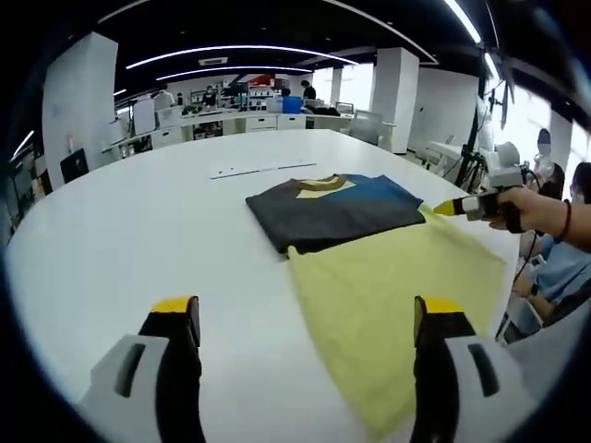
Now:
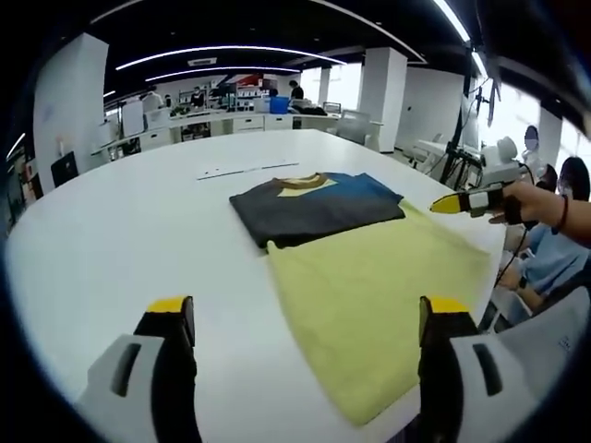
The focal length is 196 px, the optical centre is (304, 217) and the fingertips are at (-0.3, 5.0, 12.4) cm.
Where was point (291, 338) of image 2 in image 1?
[311, 344]
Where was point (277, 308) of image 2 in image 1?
[296, 313]
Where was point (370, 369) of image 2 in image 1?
[393, 380]
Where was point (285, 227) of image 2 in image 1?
[305, 231]
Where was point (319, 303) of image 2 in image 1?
[343, 311]
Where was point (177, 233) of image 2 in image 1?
[189, 234]
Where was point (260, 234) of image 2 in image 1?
[280, 239]
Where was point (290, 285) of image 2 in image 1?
[312, 291]
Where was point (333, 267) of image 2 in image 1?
[357, 274]
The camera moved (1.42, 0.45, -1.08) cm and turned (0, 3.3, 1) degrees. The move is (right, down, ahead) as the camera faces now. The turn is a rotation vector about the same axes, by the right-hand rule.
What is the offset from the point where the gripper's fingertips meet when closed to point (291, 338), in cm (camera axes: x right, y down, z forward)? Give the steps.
In image 1: (311, 344)
Lens distortion: too large to triangulate
Depth ≈ 15.8 cm
Right of the camera ≈ -1.2 cm
Down from the camera ≈ 11.3 cm
Offset = (right, down, depth) − fingertips = (-1.2, 11.3, 15.8) − (-0.3, 5.0, 12.4) = (-0.9, 6.3, 3.4) cm
Between the fingers? no
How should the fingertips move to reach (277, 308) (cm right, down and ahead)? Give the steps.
In image 1: (296, 313)
Lens distortion: too large to triangulate
Depth ≈ 18.5 cm
Right of the camera ≈ -2.8 cm
Down from the camera ≈ 9.4 cm
Offset = (right, down, depth) − fingertips = (-2.8, 9.4, 18.5) − (-0.3, 5.0, 12.4) = (-2.5, 4.4, 6.1) cm
Between the fingers? no
